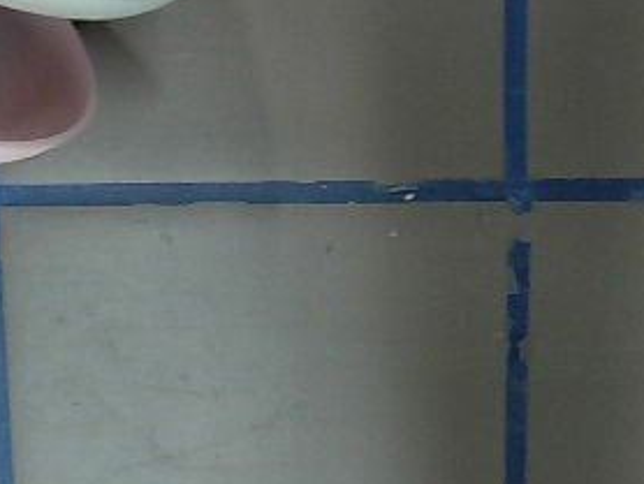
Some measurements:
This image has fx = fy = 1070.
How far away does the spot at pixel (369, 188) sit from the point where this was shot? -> It's 48.7 cm away.
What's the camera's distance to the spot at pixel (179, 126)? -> Estimated at 48.1 cm.
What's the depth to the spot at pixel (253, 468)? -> 50.2 cm from the camera.
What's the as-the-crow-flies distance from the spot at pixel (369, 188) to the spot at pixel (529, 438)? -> About 13.8 cm, straight-line.
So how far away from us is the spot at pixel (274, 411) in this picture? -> The depth is 49.9 cm.
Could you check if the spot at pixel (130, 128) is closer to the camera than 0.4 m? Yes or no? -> No
